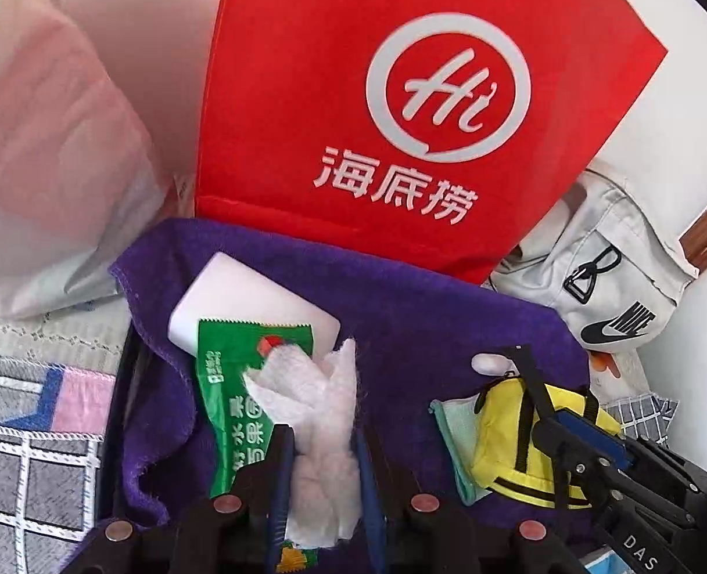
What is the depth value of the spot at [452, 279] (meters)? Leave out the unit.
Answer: 0.255
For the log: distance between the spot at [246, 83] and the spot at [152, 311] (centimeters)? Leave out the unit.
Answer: 11.8
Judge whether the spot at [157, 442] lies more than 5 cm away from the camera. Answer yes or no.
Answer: Yes
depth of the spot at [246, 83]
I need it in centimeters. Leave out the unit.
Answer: 14.3
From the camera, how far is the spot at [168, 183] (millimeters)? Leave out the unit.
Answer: 199
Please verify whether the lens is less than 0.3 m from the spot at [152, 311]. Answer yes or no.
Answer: Yes
